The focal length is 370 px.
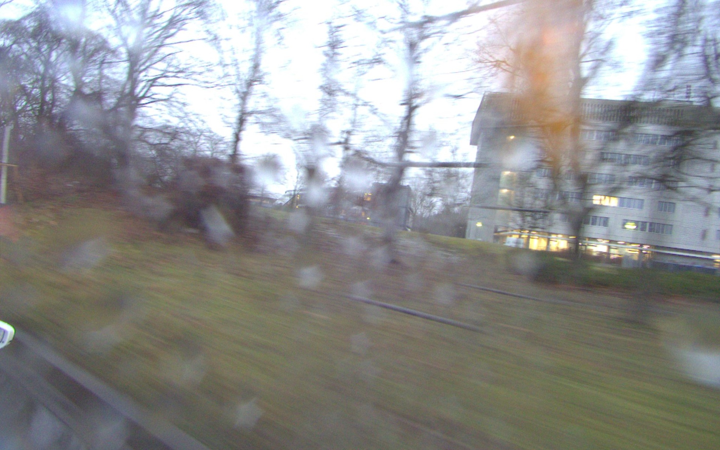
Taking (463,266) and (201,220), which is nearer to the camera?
(201,220)

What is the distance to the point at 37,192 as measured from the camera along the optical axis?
12.0 meters

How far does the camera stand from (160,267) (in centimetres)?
743

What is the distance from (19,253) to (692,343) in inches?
480

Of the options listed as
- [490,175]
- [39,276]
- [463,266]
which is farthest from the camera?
[463,266]

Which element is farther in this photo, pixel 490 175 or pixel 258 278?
pixel 258 278

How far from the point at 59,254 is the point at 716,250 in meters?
85.0

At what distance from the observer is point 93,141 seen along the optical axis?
11.8 m

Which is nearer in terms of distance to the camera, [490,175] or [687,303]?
[490,175]

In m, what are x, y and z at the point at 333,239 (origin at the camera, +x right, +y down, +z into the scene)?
(-1.33, 0.21, 17.38)

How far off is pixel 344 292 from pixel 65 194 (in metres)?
11.0

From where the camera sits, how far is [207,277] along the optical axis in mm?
7149

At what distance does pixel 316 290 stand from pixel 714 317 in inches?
455

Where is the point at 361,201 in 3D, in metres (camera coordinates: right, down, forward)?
(-0.01, -3.83, 43.77)

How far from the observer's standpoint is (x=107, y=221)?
1010cm

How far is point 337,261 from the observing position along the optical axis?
13157mm

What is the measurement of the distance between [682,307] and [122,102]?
18.5 m

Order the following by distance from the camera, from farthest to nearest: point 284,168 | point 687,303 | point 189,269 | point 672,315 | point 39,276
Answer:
point 687,303, point 672,315, point 284,168, point 189,269, point 39,276

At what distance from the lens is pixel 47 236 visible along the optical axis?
8923 millimetres

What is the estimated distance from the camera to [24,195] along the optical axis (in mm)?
12602

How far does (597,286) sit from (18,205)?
786 inches

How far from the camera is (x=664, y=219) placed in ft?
23.3

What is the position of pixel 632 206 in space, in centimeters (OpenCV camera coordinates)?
(4707, -484, 6422)
